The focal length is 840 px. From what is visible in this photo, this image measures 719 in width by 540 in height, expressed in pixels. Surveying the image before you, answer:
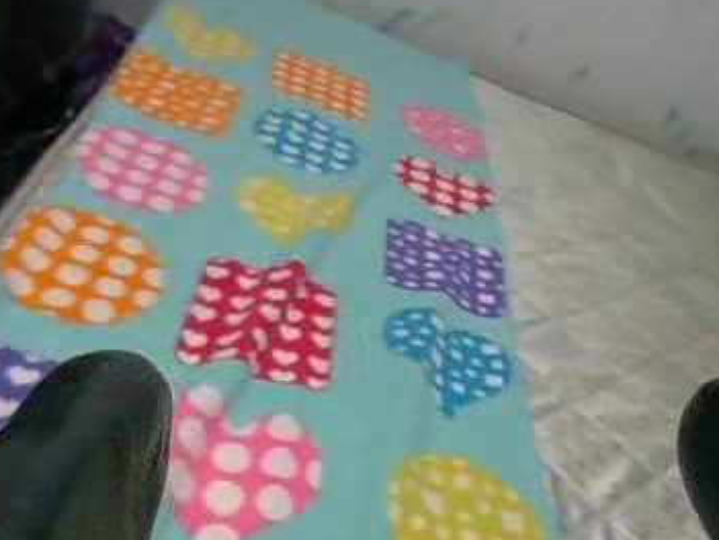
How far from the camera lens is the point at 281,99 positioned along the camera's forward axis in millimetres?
1029

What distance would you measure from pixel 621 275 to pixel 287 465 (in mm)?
595

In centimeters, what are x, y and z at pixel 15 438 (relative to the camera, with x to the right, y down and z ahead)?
(-3.2, 1.6, 7.7)

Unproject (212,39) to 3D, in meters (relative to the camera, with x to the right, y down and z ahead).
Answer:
(-0.185, -0.288, 1.086)

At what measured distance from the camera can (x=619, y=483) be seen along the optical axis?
680 millimetres

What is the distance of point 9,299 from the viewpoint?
0.589 m

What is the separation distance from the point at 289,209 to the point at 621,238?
0.495 meters

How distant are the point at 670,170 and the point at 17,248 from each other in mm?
1115

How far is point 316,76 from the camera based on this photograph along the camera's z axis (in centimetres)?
112.5

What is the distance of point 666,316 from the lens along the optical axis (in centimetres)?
96.5

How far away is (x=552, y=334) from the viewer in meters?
0.834

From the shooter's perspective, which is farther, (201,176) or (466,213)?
(466,213)

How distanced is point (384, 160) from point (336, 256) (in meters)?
0.249

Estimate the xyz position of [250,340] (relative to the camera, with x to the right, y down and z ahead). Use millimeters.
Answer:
(-83, 55, 639)

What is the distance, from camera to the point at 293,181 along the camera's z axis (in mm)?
883

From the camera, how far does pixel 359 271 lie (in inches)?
31.05

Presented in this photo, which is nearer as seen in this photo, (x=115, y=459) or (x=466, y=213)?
(x=115, y=459)

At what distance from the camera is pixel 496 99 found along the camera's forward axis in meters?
1.356

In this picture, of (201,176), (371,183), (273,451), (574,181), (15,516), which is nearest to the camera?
(15,516)

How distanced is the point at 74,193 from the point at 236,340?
206 mm

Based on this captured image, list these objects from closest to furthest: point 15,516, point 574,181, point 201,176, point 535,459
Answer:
point 15,516 → point 535,459 → point 201,176 → point 574,181

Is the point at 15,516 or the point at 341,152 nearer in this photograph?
the point at 15,516

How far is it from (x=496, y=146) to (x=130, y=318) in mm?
708
